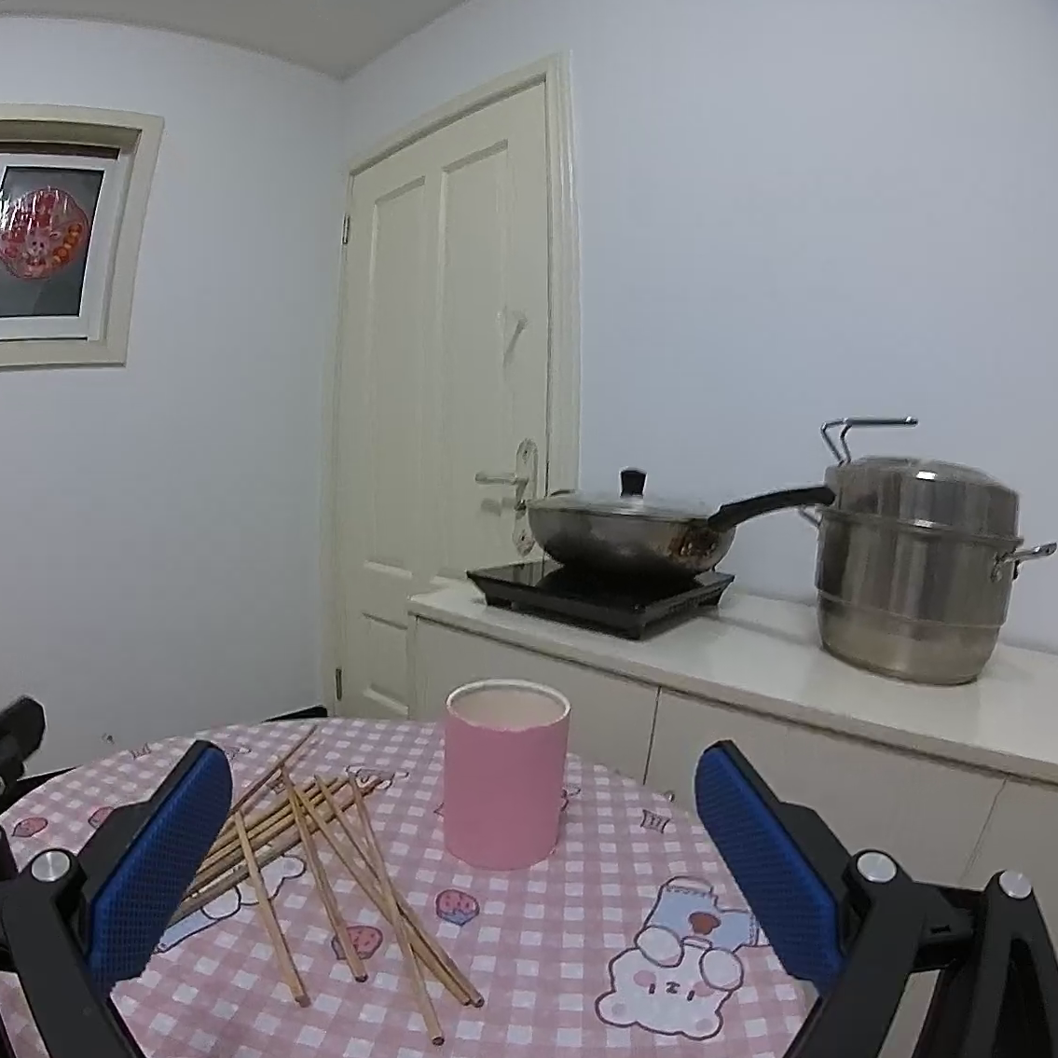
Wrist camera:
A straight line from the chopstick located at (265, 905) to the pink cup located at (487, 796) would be 6.0 inches long.
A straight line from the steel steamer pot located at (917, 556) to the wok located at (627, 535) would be 14.2 inches long.
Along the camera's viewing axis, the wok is 27.8 inches out.
